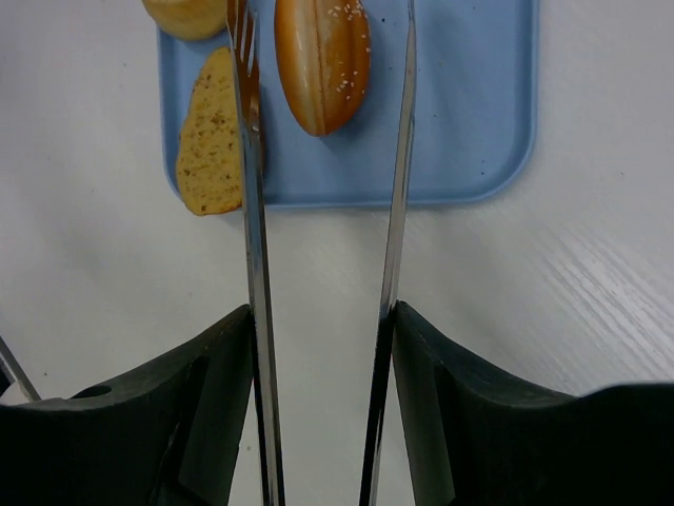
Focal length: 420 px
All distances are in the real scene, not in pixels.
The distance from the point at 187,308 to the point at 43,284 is 150 millimetres.
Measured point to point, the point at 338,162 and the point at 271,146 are 46 millimetres apart.
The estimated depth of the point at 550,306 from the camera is 207 millimetres.
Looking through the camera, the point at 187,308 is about 288 millimetres away.
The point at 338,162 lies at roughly 238 millimetres from the camera.
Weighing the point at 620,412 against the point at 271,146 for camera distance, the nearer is the point at 620,412.
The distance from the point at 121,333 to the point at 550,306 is 293 millimetres.
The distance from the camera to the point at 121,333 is 313 millimetres.
